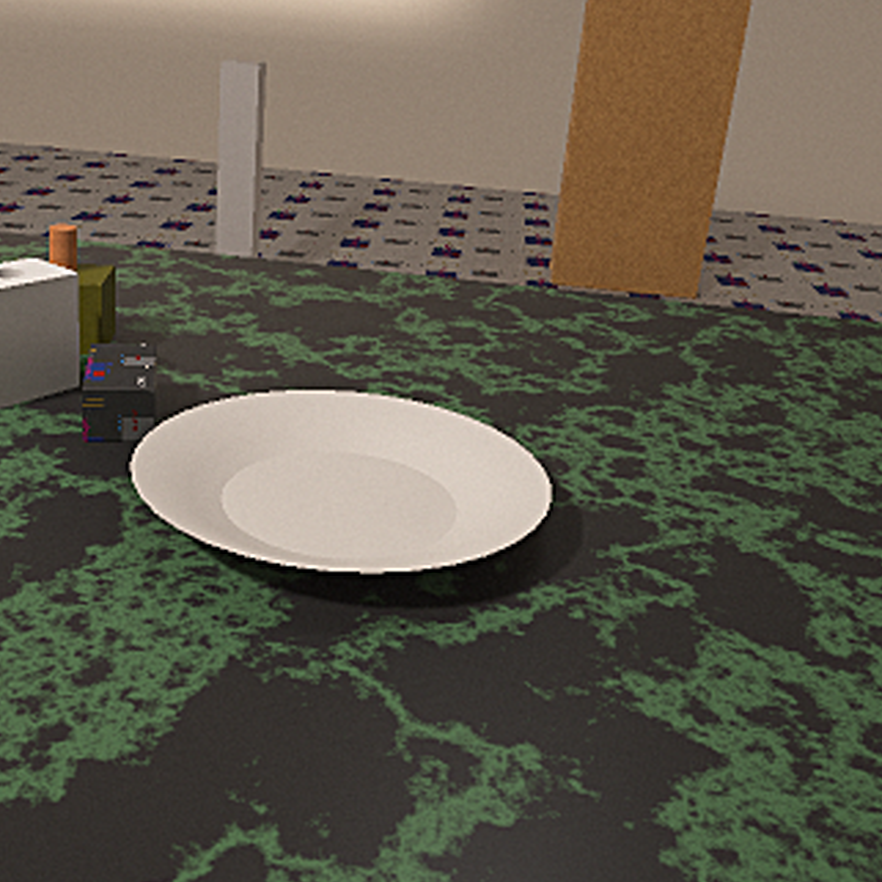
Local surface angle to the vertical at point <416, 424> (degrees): 63 degrees
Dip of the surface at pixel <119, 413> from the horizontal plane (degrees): 90 degrees
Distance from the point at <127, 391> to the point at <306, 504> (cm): 13.3 centimetres
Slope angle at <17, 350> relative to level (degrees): 90 degrees
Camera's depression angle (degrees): 23 degrees
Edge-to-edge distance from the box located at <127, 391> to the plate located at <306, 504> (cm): 2.0 centimetres
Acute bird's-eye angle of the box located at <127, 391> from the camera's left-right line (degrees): 77 degrees
